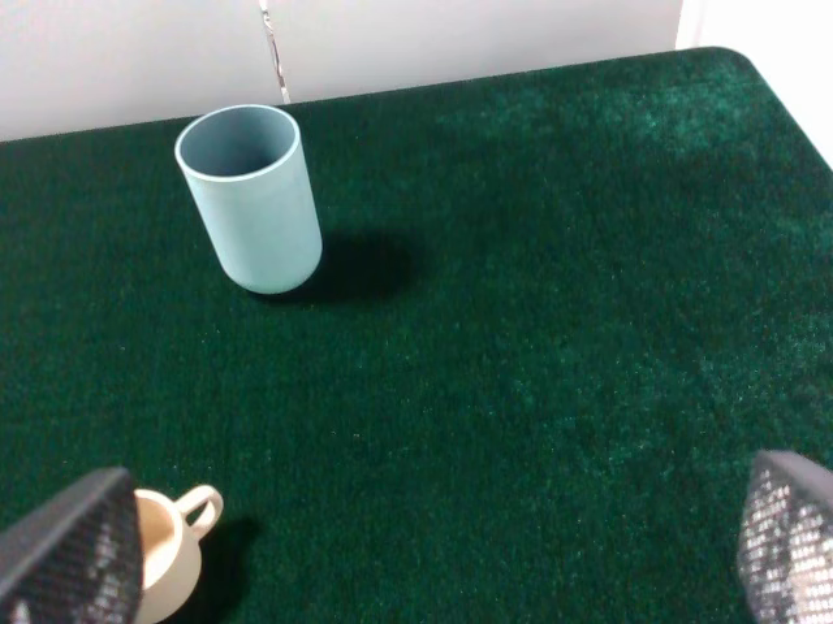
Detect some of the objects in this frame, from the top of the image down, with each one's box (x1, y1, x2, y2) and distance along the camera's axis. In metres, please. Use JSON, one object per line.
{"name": "light blue cup", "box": [174, 105, 321, 294], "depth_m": 0.512}
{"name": "cream mug", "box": [135, 485, 223, 624], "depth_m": 0.398}

